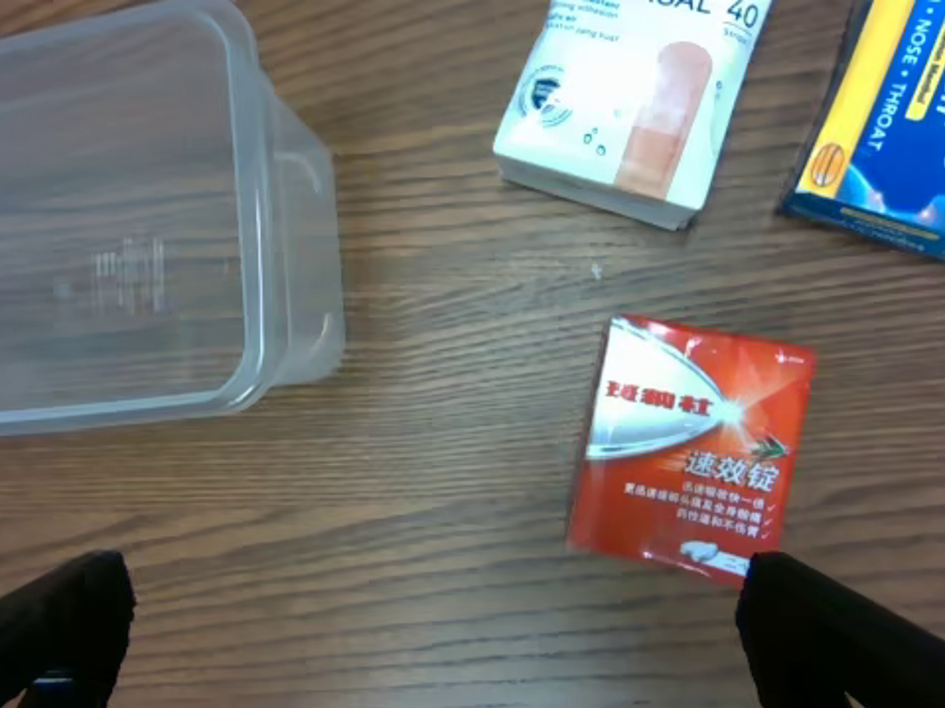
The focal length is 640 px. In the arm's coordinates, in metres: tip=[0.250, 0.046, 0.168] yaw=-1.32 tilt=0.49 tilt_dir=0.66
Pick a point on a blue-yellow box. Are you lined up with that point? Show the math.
Blue-yellow box: pixel (934, 154)
Where the gripper would land: (517, 444)
Gap right in the image ≈ 0.139 m
Gap up in the image ≈ 0.103 m
Image right, in the arm's axes = (cos(yaw), sin(yaw)) = (cos(-1.32), sin(-1.32)) = (0.248, -0.969)
Image up, in the arm's axes = (-sin(yaw), cos(yaw)) = (0.969, 0.248)
Move = gap right × image right + gap up × image up = 0.139 × (0.248, -0.969) + 0.103 × (0.969, 0.248) = (0.134, -0.109) m
New position = tip + move = (0.250, 0.046) + (0.134, -0.109) = (0.384, -0.063) m
Length of the move = √(0.134² + (-0.109)²) = 0.173 m
Lined up (within 0.02 m)? 0.173 ≥ 0.02, so no
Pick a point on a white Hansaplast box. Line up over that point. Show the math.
White Hansaplast box: pixel (626, 91)
Where the gripper would land: (517, 444)
Gap right in the image ≈ 0.041 m
Gap up in the image ≈ 0.131 m
Image right, in the arm's axes = (cos(yaw), sin(yaw)) = (cos(-1.32), sin(-1.32)) = (0.248, -0.969)
Image up, in the arm's axes = (-sin(yaw), cos(yaw)) = (0.969, 0.248)
Move = gap right × image right + gap up × image up = 0.041 × (0.248, -0.969) + 0.131 × (0.969, 0.248) = (0.137, -0.007) m
New position = tip + move = (0.250, 0.046) + (0.137, -0.007) = (0.387, 0.039) m
Length of the move = √(0.137² + (-0.007)²) = 0.137 m
Lined up to begin with (within 0.02 m)? 0.137 ≥ 0.02, so no
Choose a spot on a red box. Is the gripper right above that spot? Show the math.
Red box: pixel (701, 395)
Where the gripper would land: (517, 444)
Gap right in the image ≈ 0.067 m
Gap up in the image ≈ 0.023 m
Image right, in the arm's axes = (cos(yaw), sin(yaw)) = (cos(-1.32), sin(-1.32)) = (0.248, -0.969)
Image up, in the arm's axes = (-sin(yaw), cos(yaw)) = (0.969, 0.248)
Move = gap right × image right + gap up × image up = 0.067 × (0.248, -0.969) + 0.023 × (0.969, 0.248) = (0.039, -0.059) m
New position = tip + move = (0.250, 0.046) + (0.039, -0.059) = (0.289, -0.013) m
Length of the move = √(0.039² + (-0.059)²) = 0.071 m
Lined up (within 0.02 m)? 0.071 ≥ 0.02, so no
